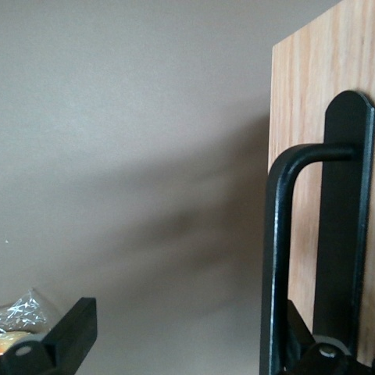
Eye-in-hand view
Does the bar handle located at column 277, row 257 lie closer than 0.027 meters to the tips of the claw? No.
